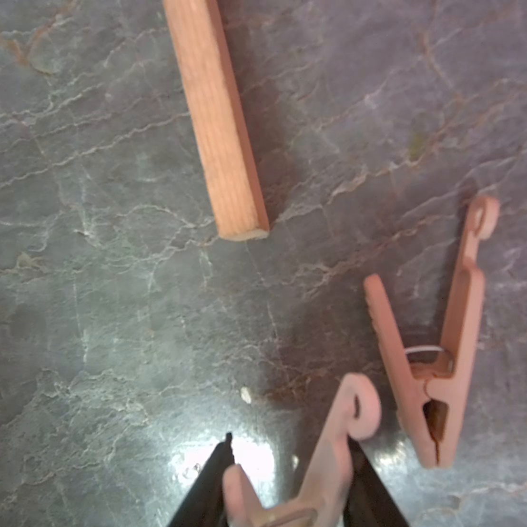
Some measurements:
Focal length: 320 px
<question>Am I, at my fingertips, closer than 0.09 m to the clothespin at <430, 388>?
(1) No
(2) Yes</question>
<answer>2</answer>
